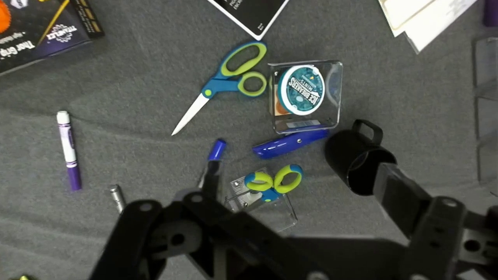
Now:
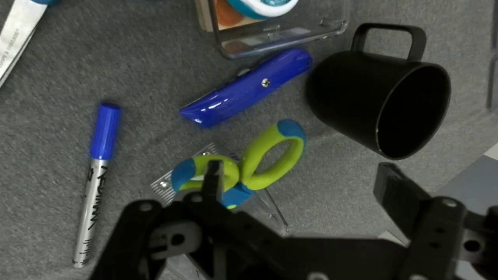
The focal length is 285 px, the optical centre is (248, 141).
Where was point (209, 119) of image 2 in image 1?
[266, 154]
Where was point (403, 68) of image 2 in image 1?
[367, 147]
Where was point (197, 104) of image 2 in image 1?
[261, 146]
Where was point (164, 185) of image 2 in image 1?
[236, 184]
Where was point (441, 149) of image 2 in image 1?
hidden
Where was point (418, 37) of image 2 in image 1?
[378, 134]
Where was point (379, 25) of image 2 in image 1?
[364, 122]
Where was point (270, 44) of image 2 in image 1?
[298, 128]
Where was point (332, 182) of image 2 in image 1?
[339, 207]
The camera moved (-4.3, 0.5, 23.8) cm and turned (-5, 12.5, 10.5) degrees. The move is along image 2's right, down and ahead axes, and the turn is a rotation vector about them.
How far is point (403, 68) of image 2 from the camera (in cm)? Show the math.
Match in image 1: (367, 147)
Lens distortion: small
With the camera's turn undone = (367, 147) rotated by (5, -12.5, -10.5) degrees = (297, 107)
Disparity in x = 297 - 403 = -106 px
Pixels from centre = 297 - 248 = 49 px
Depth = (focal length * move right - pixels from centre * move ahead) / disparity = (285 * (-4.3) - 49 * 23.8) / (-106) = (-1225.5 - 1166.2) / (-106) = -2391.7 / (-106) = 22.6 cm
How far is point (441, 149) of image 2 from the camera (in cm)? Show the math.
Match in image 1: hidden, so can't triangulate
Depth: about 47.5 cm
